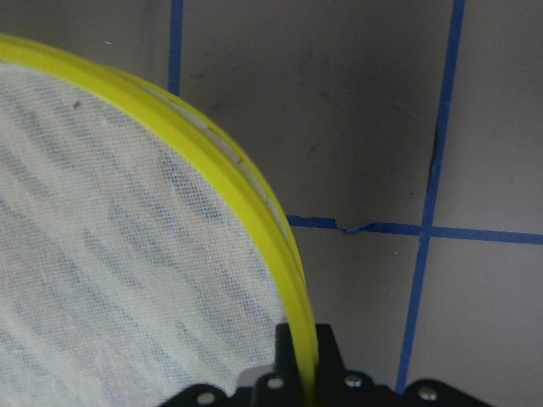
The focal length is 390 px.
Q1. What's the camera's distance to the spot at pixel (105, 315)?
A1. It's roughly 0.210 m from the lens.

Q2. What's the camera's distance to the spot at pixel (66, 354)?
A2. It's roughly 0.217 m from the lens.

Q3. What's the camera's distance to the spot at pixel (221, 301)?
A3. It's roughly 0.187 m from the lens.

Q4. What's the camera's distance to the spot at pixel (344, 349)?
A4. It's roughly 0.389 m from the lens.

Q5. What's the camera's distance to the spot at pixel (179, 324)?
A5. It's roughly 0.199 m from the lens.

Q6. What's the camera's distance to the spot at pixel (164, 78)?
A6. It's roughly 0.336 m from the lens.

